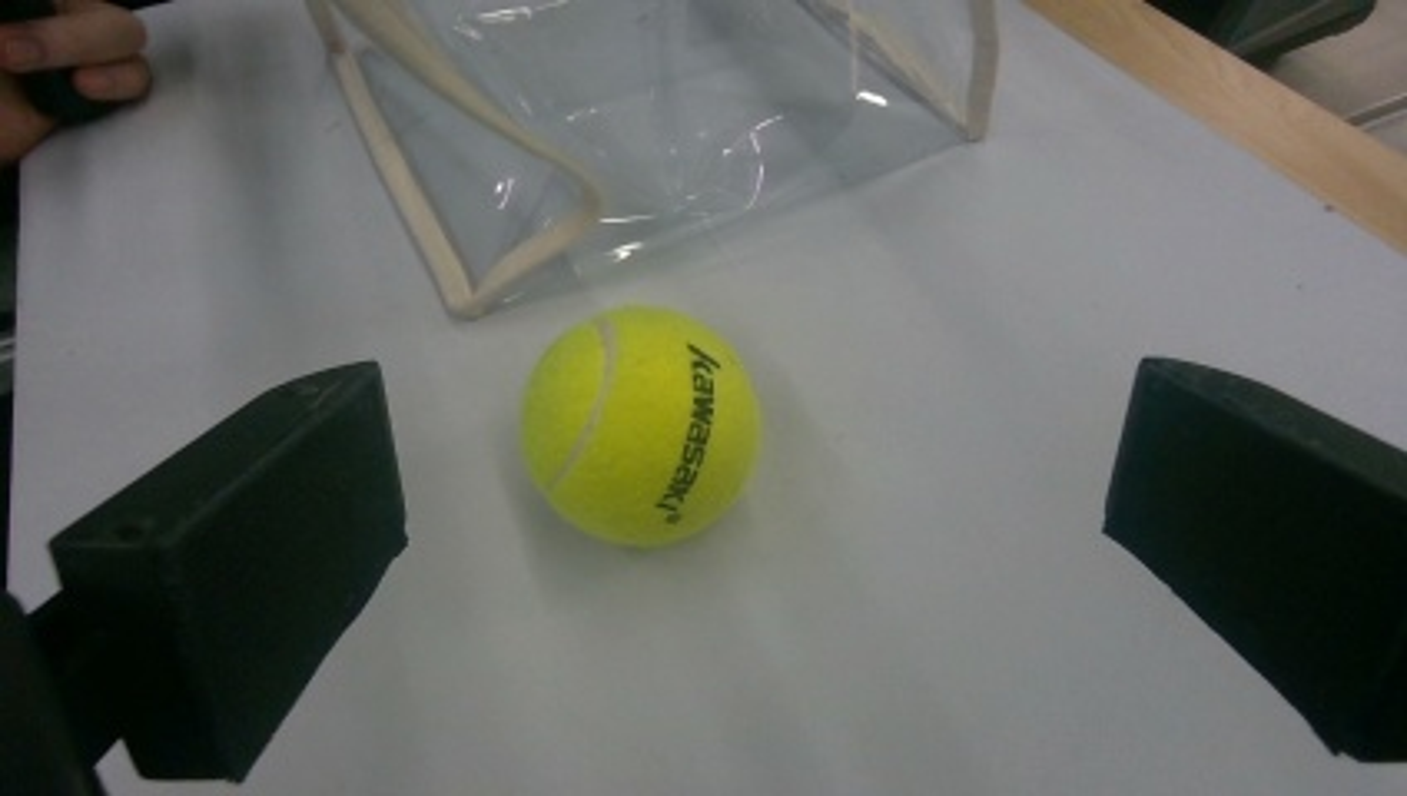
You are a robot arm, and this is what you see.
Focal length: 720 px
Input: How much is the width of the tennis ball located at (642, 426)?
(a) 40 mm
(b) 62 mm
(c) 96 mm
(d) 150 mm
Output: b
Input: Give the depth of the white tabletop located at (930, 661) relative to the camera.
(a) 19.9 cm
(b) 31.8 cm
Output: a
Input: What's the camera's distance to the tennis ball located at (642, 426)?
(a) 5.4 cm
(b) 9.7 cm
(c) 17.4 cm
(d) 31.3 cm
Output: c
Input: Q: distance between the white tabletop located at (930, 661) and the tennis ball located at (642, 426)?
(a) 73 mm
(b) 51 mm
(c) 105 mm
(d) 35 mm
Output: c
